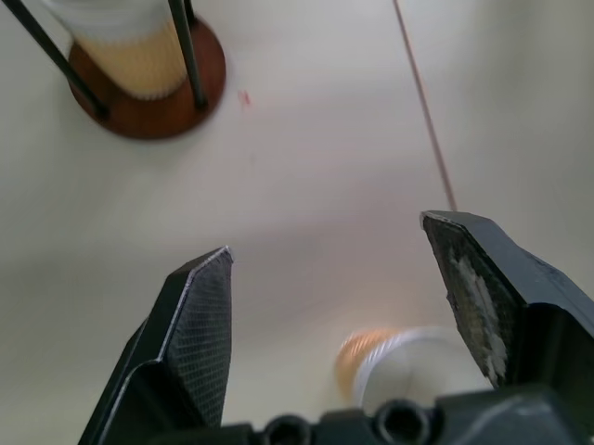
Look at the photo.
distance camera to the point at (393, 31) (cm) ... 27.9
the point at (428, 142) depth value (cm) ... 26.9
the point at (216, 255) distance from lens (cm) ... 9.1
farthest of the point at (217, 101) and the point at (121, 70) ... point at (217, 101)
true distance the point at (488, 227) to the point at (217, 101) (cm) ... 20.5
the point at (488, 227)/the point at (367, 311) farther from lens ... point at (367, 311)
